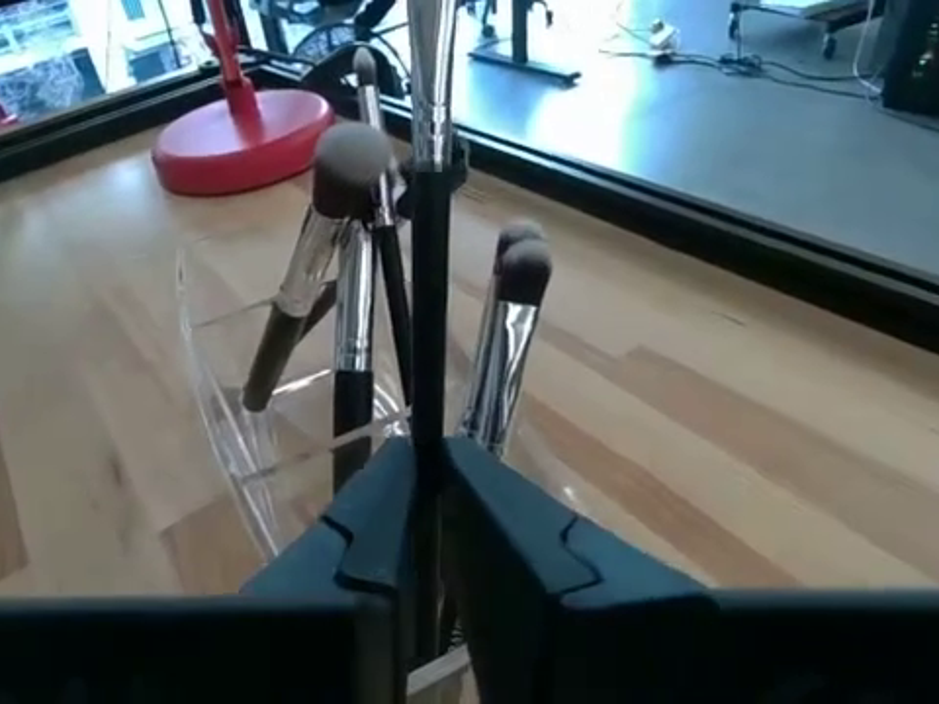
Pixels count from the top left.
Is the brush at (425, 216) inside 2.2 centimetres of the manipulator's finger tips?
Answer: No.
